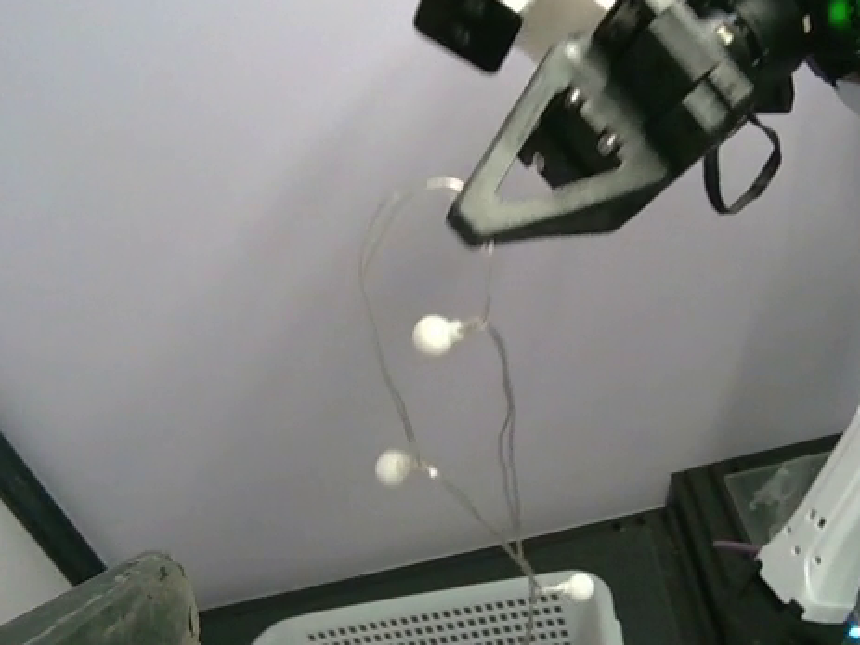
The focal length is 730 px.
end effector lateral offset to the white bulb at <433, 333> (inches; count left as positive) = +1.6
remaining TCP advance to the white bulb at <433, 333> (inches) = 6.8
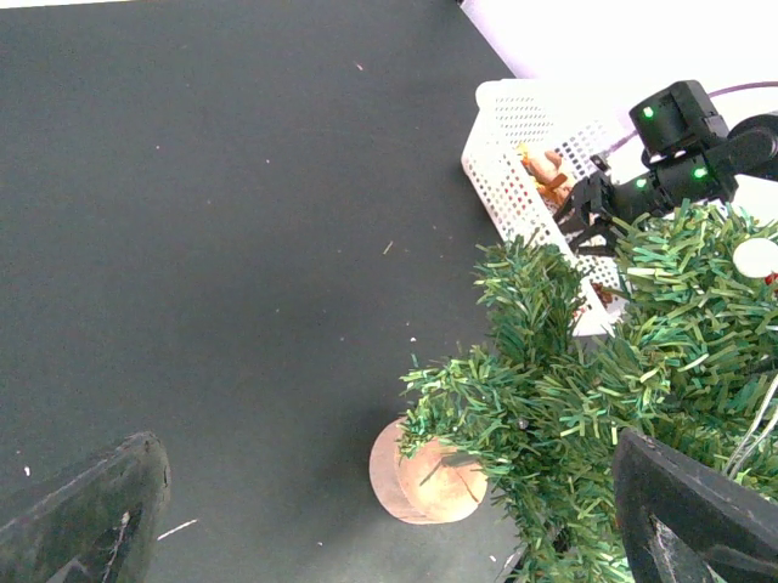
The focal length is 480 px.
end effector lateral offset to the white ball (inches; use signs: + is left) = -5.5
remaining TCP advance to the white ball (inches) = 4.0
